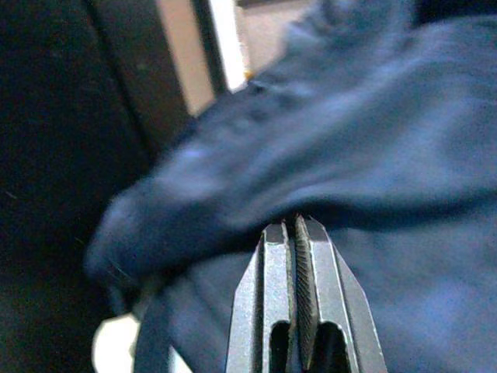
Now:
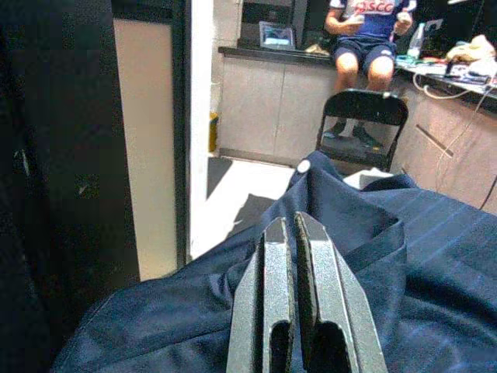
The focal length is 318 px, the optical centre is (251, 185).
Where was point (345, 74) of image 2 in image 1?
out of view
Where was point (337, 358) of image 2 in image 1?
on the gripper
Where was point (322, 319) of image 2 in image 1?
on the gripper
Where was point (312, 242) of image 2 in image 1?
on the gripper
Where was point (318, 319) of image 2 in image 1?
on the gripper
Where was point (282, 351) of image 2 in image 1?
on the gripper
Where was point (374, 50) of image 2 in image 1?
out of view
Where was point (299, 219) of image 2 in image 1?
on the gripper
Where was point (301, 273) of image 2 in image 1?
on the gripper
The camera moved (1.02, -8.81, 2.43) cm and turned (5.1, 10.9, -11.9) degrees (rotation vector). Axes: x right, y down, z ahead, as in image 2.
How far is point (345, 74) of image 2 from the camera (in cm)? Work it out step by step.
Same point in image 1: out of view, so can't triangulate
Estimated depth ~ 156.4 cm
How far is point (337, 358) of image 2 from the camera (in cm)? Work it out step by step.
Same point in image 1: it moves with the camera, so can't triangulate
Estimated depth ~ 6.7 cm
